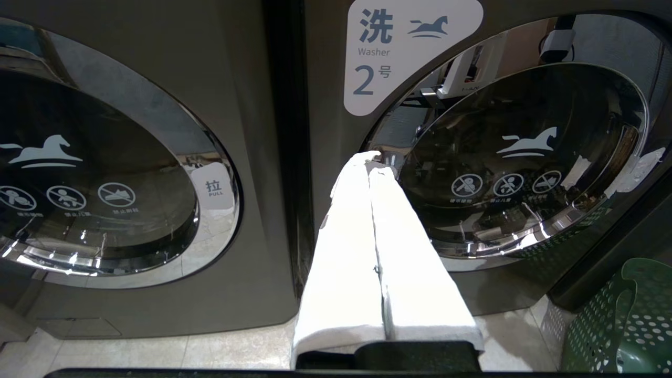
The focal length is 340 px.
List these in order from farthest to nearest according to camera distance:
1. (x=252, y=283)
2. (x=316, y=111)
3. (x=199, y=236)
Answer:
(x=252, y=283) > (x=199, y=236) > (x=316, y=111)

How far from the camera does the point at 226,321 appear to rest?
2.998 feet

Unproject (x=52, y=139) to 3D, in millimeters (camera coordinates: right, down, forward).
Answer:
(-412, -79, 490)

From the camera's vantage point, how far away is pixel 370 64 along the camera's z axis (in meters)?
0.424

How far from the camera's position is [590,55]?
17.22 inches

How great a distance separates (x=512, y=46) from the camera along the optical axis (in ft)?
1.369

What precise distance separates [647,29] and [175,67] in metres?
0.584

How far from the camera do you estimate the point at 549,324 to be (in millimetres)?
990

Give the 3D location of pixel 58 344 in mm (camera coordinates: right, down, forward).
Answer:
(-765, 416, 931)

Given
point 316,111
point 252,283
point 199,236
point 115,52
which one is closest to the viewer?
point 115,52

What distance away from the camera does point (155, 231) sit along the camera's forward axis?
643 mm

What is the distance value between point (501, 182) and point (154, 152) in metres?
0.581

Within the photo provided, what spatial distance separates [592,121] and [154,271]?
0.843m

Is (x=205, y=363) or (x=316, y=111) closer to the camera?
(x=316, y=111)

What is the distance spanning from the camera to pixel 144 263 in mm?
686

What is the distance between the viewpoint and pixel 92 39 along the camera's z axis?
15.09 inches

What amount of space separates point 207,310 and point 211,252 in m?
0.265

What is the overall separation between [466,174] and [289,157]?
0.308 m

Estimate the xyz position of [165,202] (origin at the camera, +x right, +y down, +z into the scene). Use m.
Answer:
(-0.297, 0.016, 0.591)

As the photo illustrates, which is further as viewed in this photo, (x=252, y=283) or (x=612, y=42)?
(x=252, y=283)

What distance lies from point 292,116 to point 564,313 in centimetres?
101.2

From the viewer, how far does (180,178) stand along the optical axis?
1.819 feet

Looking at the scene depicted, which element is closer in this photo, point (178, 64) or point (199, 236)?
point (178, 64)
